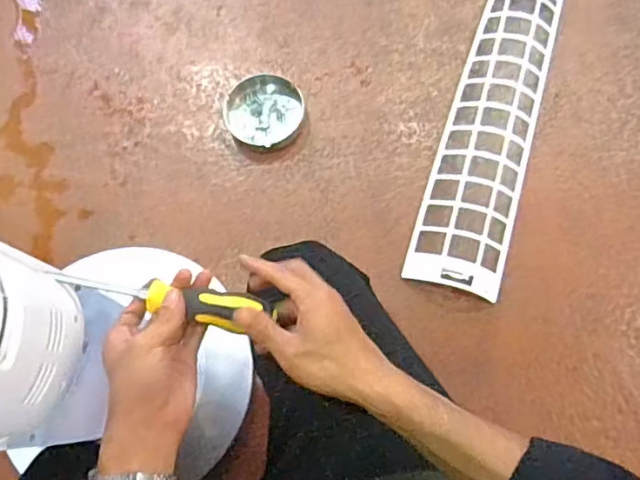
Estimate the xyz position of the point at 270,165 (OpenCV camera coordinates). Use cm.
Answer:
(-7.5, -11.1, 85.6)

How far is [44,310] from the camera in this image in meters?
0.43

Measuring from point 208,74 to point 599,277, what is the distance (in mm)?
665

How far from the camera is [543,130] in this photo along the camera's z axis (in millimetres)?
849

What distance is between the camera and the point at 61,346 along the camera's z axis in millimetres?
448

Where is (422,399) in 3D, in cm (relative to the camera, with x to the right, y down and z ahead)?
(7.3, 11.4, 41.0)

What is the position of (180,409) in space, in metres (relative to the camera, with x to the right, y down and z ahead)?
(-0.108, 0.131, 0.444)

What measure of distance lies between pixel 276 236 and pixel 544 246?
383mm

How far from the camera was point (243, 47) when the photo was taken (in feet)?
3.06

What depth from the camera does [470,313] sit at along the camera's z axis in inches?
30.84

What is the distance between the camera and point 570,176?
0.84 metres

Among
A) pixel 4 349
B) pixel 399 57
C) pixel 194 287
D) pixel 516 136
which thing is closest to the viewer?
pixel 4 349

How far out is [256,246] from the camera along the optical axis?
84.9 cm

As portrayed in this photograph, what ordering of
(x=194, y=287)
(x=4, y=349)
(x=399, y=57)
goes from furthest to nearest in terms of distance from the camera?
1. (x=399, y=57)
2. (x=194, y=287)
3. (x=4, y=349)

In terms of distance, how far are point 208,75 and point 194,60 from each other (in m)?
0.04

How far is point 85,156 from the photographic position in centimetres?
88.6

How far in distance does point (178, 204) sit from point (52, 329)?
1.486 ft

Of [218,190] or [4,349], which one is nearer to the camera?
[4,349]

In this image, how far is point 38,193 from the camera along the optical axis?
0.87m

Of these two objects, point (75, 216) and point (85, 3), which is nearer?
point (75, 216)

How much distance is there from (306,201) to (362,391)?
1.536 feet

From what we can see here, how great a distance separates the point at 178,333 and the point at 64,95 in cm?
62.0

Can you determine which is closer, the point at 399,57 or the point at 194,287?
the point at 194,287
